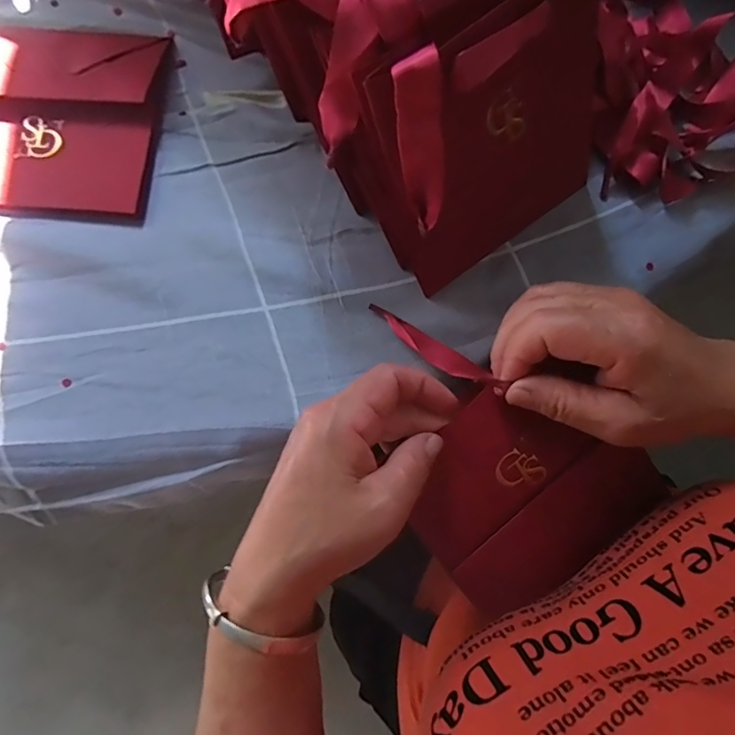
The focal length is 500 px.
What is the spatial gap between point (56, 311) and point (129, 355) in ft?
0.18

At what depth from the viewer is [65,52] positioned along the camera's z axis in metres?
0.36

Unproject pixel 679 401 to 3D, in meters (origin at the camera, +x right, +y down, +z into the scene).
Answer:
(0.143, 0.015, 0.211)

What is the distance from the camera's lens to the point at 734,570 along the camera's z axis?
0.21 meters

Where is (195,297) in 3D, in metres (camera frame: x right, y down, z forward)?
(-0.106, -0.044, 0.329)

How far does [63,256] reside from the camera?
33.9cm

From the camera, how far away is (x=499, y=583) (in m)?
0.30

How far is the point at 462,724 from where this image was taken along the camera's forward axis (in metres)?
0.20

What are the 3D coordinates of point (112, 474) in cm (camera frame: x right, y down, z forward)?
(-14.5, 6.2, 30.7)

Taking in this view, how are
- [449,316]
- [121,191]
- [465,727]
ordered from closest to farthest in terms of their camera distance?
1. [465,727]
2. [449,316]
3. [121,191]

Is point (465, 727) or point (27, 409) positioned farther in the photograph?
point (27, 409)

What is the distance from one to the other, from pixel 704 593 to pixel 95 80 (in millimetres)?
463

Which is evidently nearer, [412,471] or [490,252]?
[412,471]

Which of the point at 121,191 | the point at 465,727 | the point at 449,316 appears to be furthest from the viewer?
the point at 121,191

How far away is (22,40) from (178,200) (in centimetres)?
15.8

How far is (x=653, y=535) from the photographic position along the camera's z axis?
0.794ft

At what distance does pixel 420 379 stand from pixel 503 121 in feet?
0.46

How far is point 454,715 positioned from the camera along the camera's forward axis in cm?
20.5

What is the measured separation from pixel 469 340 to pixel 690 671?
0.20 metres

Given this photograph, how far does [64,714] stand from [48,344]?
4.091 feet

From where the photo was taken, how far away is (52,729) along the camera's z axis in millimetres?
1164

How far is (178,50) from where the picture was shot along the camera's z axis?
372mm

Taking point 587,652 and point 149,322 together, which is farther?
point 149,322
